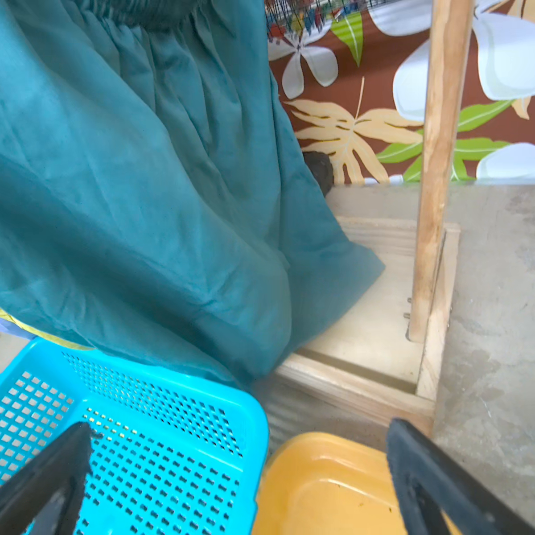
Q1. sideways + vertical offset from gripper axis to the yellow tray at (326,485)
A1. It needs 8.0 cm to the right and 20.1 cm down.

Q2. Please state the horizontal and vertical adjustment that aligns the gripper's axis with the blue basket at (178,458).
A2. Approximately 6.9 cm to the left and 24.5 cm down.

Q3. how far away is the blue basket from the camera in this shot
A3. About 34.0 cm.

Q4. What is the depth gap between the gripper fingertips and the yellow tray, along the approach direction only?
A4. The yellow tray is 10.0 cm ahead.

